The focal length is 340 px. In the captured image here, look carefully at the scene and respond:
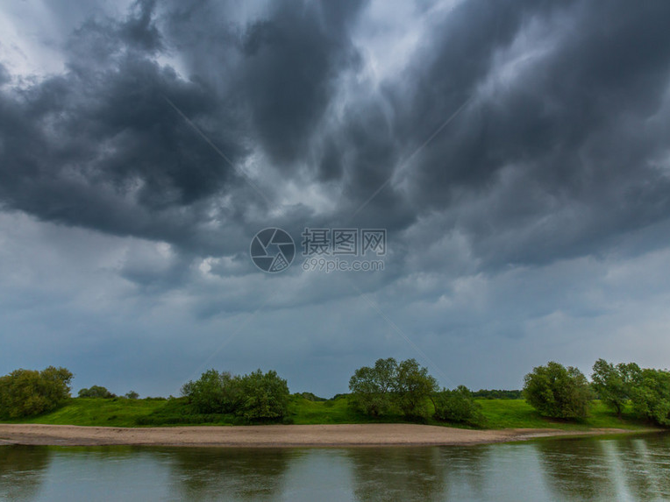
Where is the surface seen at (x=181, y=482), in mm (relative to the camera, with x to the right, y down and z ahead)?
(-13344, 20403, 28335)

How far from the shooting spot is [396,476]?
30847 millimetres

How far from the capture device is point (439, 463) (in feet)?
122

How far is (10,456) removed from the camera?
1662 inches

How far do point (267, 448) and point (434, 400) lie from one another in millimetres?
43184

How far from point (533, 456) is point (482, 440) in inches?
868

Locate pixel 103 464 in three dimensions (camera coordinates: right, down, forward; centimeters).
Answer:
(-2686, 2528, 3749)

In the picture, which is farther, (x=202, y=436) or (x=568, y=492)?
(x=202, y=436)

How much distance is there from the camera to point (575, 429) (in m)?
78.0

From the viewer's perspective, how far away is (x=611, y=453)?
4381 centimetres

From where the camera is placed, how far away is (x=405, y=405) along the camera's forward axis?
75.7 m

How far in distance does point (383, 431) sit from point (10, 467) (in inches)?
2200

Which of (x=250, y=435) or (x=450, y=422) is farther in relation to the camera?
(x=450, y=422)

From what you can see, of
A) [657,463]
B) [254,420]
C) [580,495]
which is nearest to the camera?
[580,495]

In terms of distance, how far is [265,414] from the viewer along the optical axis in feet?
233

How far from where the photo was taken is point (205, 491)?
83.5 feet

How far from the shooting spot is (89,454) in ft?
151

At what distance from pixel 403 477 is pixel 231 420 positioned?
5413cm

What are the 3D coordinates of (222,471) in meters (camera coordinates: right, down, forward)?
(-11.27, 22.44, 32.84)

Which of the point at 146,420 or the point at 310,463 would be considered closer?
the point at 310,463

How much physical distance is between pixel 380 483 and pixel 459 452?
24747mm

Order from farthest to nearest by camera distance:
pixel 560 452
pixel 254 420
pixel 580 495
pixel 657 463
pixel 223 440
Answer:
pixel 254 420 → pixel 223 440 → pixel 560 452 → pixel 657 463 → pixel 580 495

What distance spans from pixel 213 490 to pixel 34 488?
15.2 metres
